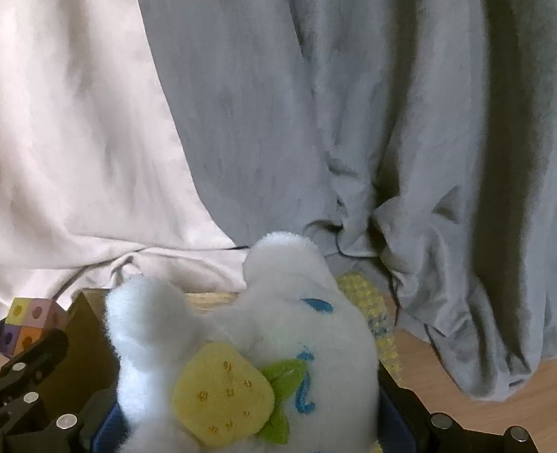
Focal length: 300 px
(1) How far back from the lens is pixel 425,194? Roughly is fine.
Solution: 11 in
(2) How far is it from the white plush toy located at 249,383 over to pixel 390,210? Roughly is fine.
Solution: 11 in
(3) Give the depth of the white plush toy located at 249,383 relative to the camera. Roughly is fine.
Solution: 3 in
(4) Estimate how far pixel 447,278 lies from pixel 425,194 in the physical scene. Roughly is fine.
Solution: 6 in
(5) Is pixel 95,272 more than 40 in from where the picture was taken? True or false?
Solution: false
